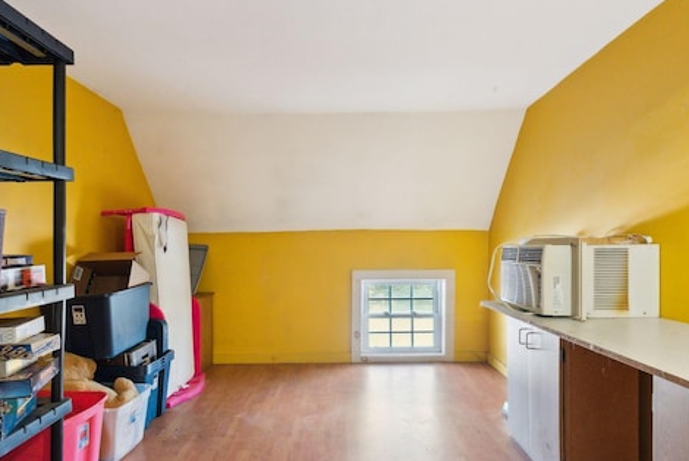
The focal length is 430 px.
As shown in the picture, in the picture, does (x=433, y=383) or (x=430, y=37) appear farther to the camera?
(x=433, y=383)

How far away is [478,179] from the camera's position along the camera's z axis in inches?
154

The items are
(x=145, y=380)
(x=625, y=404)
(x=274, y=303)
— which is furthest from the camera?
(x=274, y=303)

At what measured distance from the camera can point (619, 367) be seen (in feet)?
6.71

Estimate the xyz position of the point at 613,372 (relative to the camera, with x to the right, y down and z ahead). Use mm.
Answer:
(1244, 658, 2045)

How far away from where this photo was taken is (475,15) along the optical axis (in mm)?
2007

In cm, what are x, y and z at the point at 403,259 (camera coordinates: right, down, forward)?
(58, 29, 432)

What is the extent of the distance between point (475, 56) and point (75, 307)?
2667mm

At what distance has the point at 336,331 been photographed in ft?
14.0

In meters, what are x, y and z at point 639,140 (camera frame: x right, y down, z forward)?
(1.44, -0.44, 2.18)

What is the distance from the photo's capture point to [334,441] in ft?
8.42

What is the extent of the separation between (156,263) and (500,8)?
2637mm

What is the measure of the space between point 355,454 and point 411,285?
2.20 meters

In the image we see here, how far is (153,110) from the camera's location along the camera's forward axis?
132 inches

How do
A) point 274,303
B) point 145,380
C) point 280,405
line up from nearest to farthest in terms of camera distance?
point 145,380 → point 280,405 → point 274,303

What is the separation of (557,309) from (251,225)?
288 cm

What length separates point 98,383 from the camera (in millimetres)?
2446

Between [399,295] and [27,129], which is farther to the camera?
[399,295]

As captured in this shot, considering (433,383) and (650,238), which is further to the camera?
(433,383)

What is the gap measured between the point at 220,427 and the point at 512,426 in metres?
1.80

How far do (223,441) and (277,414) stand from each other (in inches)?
18.9

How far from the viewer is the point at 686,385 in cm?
116

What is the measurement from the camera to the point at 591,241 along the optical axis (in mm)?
2124
